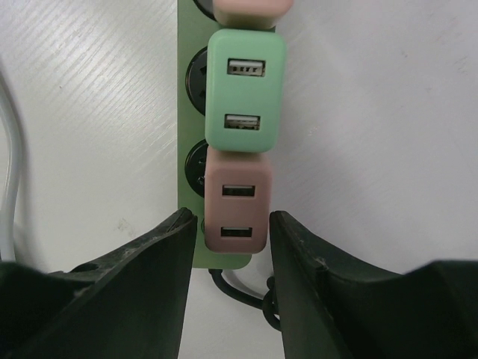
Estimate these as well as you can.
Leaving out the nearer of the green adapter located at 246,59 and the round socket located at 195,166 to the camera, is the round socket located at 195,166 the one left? yes
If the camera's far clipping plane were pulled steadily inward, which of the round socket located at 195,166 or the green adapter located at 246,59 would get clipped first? the round socket
